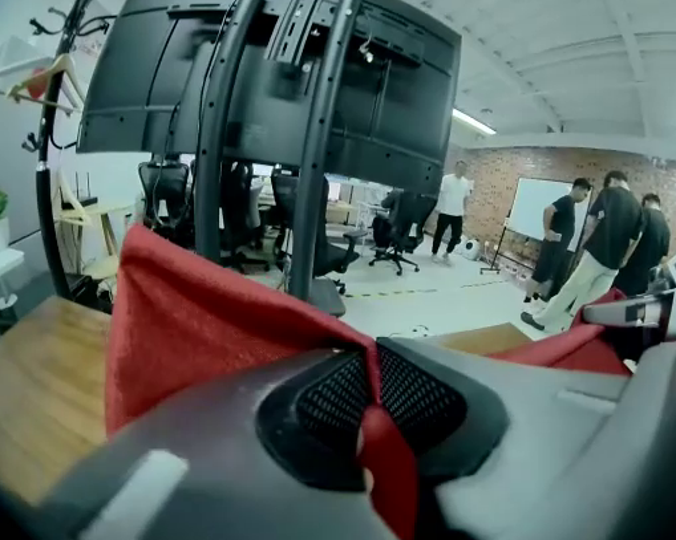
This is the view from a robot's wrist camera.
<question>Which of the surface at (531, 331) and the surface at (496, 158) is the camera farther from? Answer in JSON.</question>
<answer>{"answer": "surface at (496, 158)"}</answer>
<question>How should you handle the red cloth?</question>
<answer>Pinch it firmly and lift it slowly so it doesn't snag.</answer>
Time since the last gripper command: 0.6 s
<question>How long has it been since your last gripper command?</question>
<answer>It has been 0.6 s since my last gripper command.</answer>
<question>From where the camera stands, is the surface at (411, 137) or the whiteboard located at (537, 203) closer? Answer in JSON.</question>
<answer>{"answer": "surface at (411, 137)"}</answer>
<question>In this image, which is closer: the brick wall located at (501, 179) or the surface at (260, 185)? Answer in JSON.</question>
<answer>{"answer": "surface at (260, 185)"}</answer>
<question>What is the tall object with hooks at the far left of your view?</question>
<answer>A dark coat rack</answer>
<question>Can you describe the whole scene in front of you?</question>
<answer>I'm looking across a bright, office-like room from just above a wooden surface, with a red cloth caught at my gripper. A big dark screen seen from behind stands ahead, with dark office chairs beyond it. Several people are standing on the right side of the room near a brick wall.</answer>
